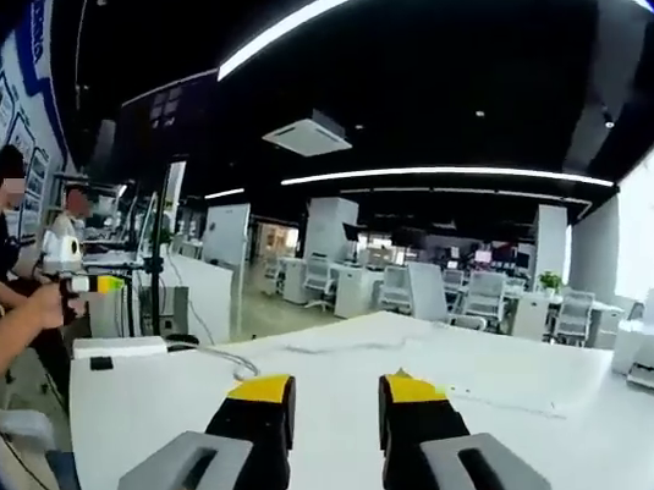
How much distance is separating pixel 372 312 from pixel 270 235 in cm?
245.1

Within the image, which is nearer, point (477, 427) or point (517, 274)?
point (477, 427)

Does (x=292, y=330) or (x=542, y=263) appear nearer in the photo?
(x=292, y=330)

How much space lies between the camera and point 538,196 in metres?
3.634

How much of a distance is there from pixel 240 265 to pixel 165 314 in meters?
0.840

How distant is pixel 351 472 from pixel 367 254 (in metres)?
4.613

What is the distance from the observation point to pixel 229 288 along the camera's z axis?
2.031 metres

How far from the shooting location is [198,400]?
0.310 meters

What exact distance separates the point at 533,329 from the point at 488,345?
2.336 m

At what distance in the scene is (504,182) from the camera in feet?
12.882

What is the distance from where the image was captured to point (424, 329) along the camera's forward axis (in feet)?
2.951

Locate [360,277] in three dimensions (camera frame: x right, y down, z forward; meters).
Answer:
(0.471, 0.471, 3.651)

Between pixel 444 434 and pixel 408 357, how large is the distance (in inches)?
24.65

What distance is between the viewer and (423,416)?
0.222ft

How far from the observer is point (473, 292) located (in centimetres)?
266.8

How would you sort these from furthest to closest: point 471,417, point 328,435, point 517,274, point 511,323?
point 517,274 > point 511,323 > point 471,417 > point 328,435

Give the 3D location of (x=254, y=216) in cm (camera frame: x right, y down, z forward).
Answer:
(-142.3, -56.4, 494.9)

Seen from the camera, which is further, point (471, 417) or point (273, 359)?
point (273, 359)

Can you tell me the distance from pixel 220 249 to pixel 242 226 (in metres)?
0.463

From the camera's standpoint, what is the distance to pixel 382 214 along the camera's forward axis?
16.842ft

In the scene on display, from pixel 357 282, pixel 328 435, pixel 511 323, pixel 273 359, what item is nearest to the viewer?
pixel 328 435

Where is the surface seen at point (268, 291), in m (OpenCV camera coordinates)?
(-1.159, 0.905, 4.937)

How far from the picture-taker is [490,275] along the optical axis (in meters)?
2.543
